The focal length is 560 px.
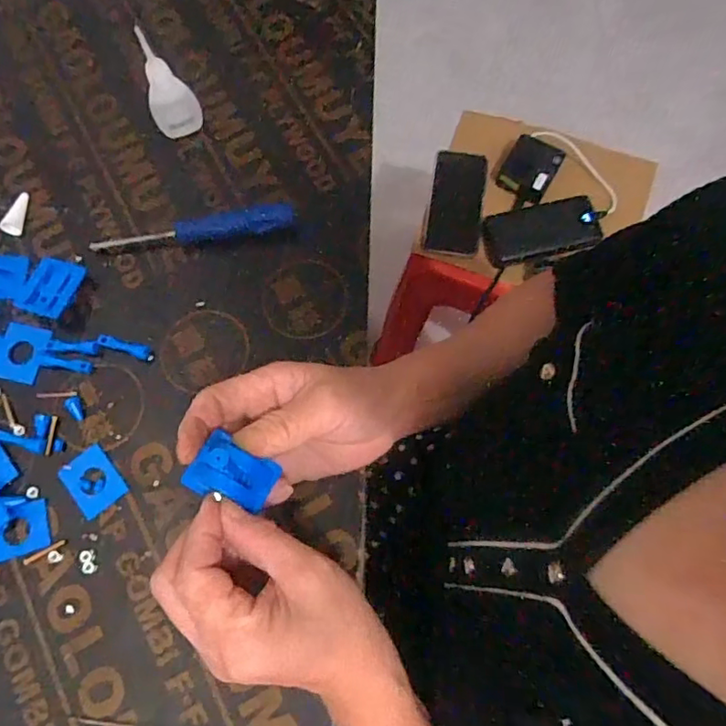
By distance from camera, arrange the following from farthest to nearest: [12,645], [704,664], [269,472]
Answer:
[12,645] → [269,472] → [704,664]

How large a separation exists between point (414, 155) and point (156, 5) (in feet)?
3.254

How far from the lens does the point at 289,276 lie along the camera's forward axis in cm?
42.1

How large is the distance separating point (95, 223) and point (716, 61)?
156.9 centimetres

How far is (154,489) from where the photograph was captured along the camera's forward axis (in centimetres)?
37.9

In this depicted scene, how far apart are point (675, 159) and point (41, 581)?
159.4 centimetres

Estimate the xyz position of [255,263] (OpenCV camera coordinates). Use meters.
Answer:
(-0.081, -0.074, 0.420)

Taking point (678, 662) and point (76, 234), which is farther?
point (76, 234)

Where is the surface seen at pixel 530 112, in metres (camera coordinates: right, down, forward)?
(0.448, -0.670, 1.498)

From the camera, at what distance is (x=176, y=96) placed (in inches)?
16.79

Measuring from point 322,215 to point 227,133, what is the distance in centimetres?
11.7

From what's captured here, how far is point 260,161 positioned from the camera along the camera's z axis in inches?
17.74

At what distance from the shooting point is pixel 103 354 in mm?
403

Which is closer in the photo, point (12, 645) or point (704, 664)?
point (704, 664)

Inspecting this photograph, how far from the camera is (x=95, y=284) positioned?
0.424 meters

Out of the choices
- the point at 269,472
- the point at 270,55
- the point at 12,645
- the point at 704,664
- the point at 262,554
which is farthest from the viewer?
the point at 270,55

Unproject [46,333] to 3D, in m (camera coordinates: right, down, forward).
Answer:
(-0.231, -0.022, 0.410)

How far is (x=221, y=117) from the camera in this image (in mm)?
467

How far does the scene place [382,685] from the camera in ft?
0.922

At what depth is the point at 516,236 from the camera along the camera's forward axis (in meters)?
0.795

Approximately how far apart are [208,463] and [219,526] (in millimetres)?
37

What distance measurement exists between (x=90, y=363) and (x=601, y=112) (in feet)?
4.990

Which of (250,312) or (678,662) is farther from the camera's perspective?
(250,312)
